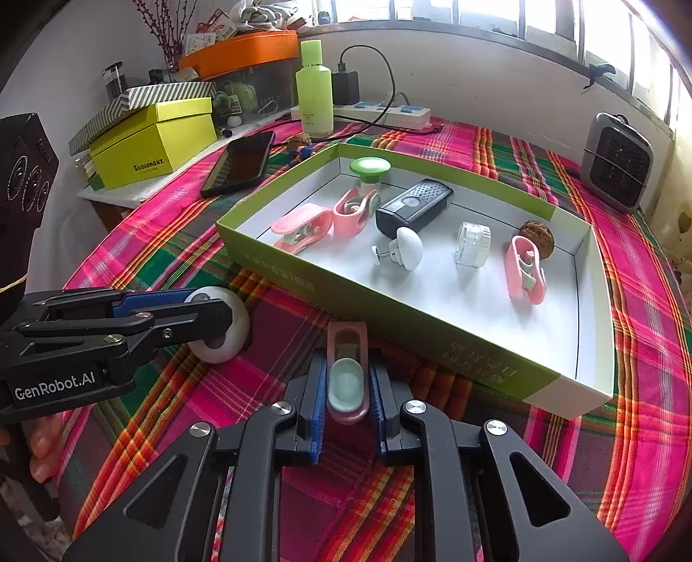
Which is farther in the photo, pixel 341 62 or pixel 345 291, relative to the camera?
pixel 341 62

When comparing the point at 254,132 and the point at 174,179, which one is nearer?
the point at 174,179

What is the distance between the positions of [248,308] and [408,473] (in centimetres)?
12.8

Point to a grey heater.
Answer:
(619,164)

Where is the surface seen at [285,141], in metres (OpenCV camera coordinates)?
(-0.087, -0.224, 0.348)

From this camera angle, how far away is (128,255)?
21.3 cm

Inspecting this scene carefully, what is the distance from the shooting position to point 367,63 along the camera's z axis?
44.2 centimetres

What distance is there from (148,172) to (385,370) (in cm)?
50.7

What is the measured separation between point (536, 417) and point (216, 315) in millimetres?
171

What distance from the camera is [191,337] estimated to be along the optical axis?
10.7cm

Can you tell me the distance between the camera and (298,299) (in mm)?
158

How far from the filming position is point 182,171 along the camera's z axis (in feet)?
1.095

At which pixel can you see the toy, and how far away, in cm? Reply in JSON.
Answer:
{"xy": [229, 333], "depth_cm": 13.0}

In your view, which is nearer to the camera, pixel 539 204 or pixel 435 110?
pixel 539 204

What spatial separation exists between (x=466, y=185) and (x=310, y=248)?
135mm

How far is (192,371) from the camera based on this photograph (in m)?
0.132

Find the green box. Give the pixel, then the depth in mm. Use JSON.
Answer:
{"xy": [303, 277], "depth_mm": 136}

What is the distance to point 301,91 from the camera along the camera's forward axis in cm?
29.4

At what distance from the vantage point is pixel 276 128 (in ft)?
1.375

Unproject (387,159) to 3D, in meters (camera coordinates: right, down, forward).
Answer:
(0.039, -0.115, 0.212)
